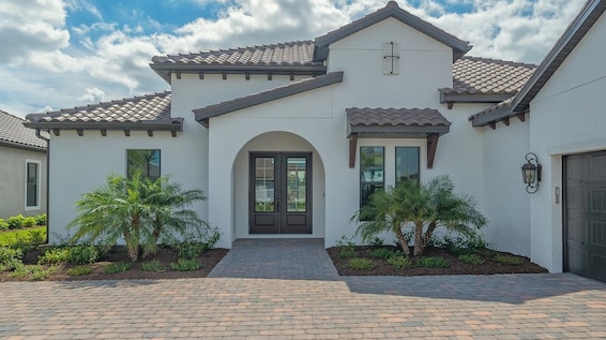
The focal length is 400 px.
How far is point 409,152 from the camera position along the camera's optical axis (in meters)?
10.4

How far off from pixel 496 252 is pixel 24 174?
672 inches

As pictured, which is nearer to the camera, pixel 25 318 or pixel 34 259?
pixel 25 318

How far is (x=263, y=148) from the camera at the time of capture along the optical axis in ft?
39.3

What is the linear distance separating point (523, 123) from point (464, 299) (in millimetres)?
4714

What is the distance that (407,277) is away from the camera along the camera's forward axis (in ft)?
23.7

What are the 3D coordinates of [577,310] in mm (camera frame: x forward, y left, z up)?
(5314, -3721, -1898)

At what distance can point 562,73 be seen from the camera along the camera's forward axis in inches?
285

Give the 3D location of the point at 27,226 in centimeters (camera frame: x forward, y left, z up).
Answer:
(1508, 1020, -210)

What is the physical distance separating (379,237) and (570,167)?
4503mm

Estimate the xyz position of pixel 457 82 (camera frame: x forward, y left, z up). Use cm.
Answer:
(1116, -439, 249)

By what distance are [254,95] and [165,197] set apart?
3.27 meters

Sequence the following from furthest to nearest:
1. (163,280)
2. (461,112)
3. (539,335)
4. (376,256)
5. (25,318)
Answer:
(461,112) → (376,256) → (163,280) → (25,318) → (539,335)

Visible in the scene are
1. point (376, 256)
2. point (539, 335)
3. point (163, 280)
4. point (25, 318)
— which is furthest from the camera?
point (376, 256)

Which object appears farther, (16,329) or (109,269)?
(109,269)

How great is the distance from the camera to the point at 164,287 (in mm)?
6695

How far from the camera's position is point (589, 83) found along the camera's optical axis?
21.5ft

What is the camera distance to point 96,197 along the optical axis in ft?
27.2

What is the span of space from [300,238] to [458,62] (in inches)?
322

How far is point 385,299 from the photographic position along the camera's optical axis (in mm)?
5879

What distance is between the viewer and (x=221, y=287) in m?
6.62

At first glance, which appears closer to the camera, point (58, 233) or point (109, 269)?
point (109, 269)

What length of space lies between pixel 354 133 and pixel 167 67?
584cm
